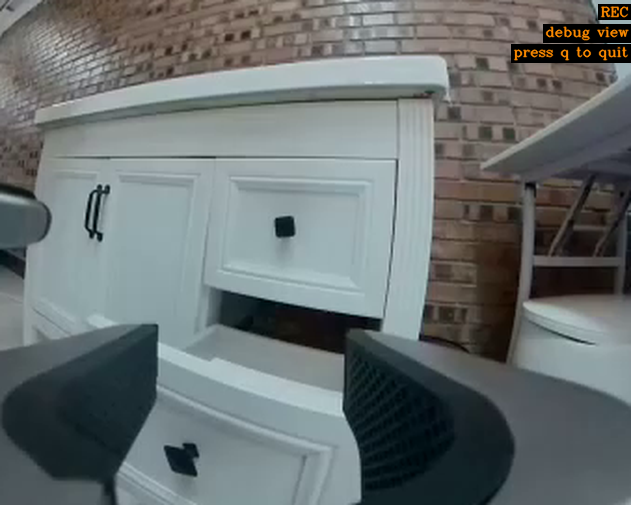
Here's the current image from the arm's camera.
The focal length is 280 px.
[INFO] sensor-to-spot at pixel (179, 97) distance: 40 cm.
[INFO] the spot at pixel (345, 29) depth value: 81 cm.
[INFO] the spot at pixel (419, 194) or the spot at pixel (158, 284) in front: The spot at pixel (419, 194).
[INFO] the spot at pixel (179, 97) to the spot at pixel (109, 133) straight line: 25 cm.
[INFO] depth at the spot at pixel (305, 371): 43 cm.
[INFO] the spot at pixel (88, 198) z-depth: 48 cm.
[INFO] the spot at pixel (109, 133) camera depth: 48 cm.
